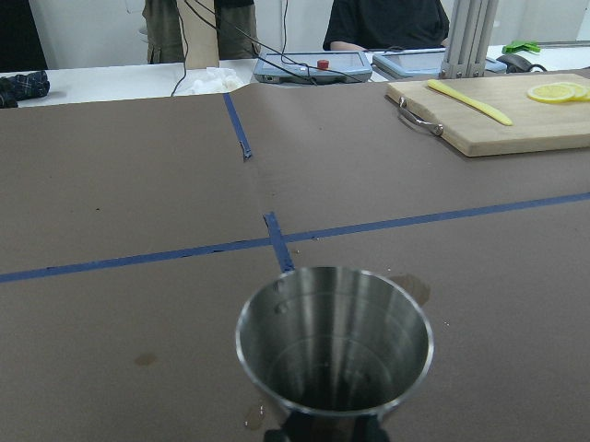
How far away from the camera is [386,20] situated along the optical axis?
1.669 m

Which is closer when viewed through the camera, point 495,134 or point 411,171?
point 411,171

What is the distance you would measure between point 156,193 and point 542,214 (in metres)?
0.347

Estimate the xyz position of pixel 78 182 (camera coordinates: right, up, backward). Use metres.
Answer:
(-0.212, 0.040, -0.420)

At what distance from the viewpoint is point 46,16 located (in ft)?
6.754

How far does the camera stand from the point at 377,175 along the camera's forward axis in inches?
17.03

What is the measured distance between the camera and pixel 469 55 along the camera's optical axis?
0.691 meters

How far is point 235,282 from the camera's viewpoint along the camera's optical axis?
298 millimetres

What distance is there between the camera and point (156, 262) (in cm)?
31.5

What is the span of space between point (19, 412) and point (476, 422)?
228 mm

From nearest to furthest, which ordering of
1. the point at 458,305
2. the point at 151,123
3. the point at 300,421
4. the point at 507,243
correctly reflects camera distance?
the point at 300,421 → the point at 458,305 → the point at 507,243 → the point at 151,123

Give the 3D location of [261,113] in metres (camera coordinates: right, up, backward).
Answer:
(-0.047, 0.151, -0.588)

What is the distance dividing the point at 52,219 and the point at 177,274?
0.143 m

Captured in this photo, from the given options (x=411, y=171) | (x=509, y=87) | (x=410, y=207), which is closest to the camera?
(x=410, y=207)

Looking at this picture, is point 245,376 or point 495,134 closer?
point 245,376

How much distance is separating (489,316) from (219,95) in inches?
20.53

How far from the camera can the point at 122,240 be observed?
1.112 ft

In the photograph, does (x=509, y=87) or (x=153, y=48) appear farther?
(x=153, y=48)

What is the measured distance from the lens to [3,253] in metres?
0.326

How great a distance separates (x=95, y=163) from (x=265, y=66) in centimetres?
73.5

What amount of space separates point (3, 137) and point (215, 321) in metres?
0.428

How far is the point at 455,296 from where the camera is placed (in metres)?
0.285

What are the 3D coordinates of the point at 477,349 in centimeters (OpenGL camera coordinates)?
(10.5, -7.3, -24.8)
